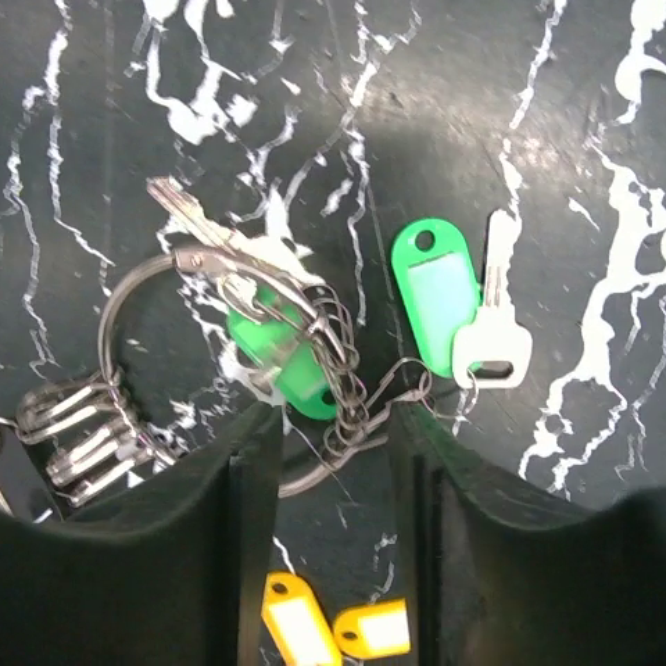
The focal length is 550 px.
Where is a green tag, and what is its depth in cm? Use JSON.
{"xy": [432, 262], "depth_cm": 15.6}
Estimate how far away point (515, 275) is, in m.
0.16
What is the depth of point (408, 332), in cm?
16.7
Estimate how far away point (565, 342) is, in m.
0.17
